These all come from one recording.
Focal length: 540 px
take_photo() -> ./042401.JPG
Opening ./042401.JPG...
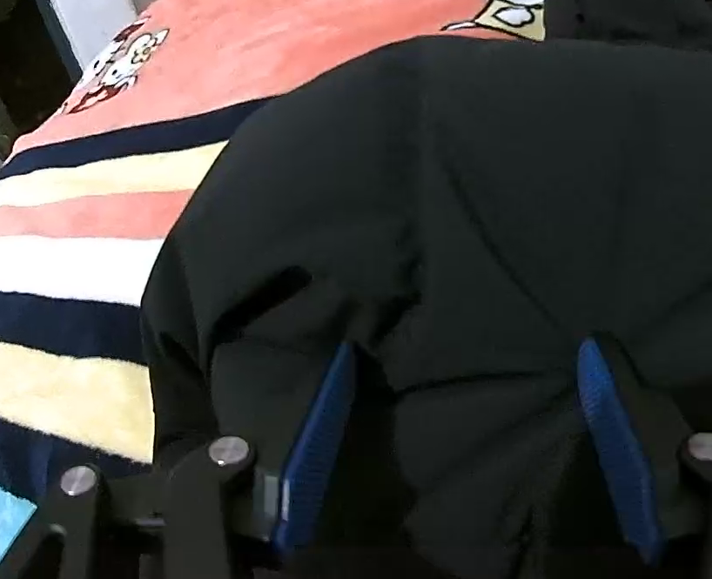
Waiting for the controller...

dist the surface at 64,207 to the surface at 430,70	29.6 centimeters
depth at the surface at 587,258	10.9 centimeters
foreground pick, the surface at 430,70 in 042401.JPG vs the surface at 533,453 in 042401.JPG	the surface at 533,453 in 042401.JPG
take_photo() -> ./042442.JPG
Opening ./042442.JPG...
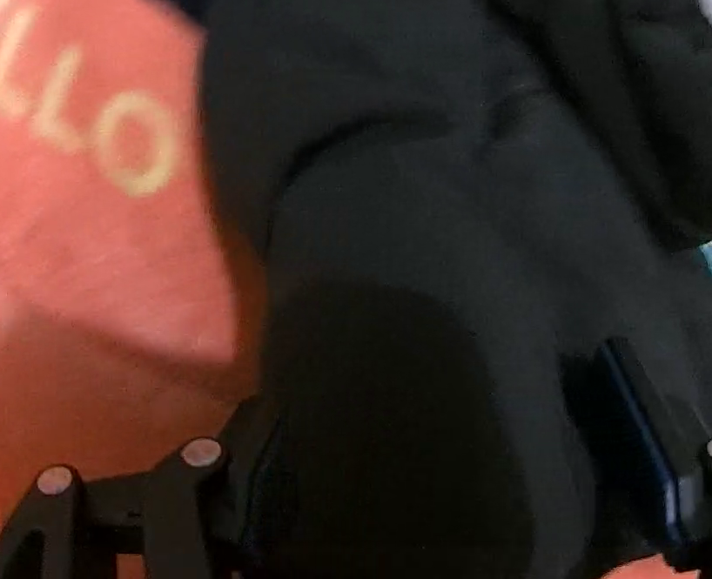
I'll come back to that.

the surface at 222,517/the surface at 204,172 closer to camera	the surface at 222,517
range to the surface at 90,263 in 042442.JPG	11.4 centimeters
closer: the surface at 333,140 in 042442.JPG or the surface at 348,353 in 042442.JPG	the surface at 348,353 in 042442.JPG
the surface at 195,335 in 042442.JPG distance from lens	12.6 centimeters
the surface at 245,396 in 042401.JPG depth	12.1 centimeters
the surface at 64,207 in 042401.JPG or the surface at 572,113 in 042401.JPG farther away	the surface at 64,207 in 042401.JPG
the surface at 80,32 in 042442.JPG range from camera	12.1 centimeters
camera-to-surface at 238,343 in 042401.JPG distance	12.9 centimeters
